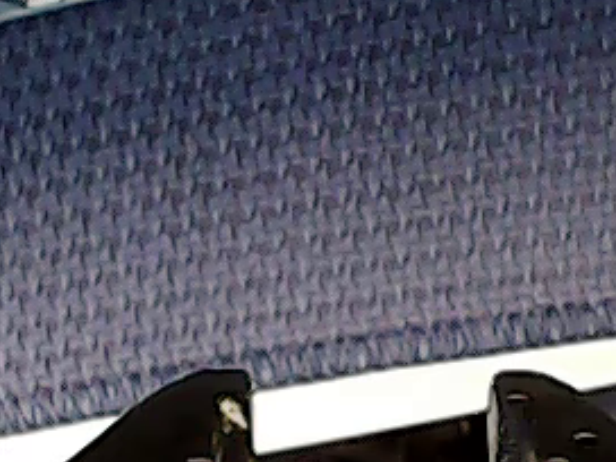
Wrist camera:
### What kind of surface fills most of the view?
A coarse woven fabric surface, like a mat or carpet.

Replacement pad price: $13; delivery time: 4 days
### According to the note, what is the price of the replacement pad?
$13

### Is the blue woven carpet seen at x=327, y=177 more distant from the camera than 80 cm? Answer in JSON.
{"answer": false}

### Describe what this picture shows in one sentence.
A close-up of a bluish-purple woven textile with a stitched edge beside a bright white strip, with two dark gripper fingers at the bottom of the view.

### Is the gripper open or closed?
It is open.

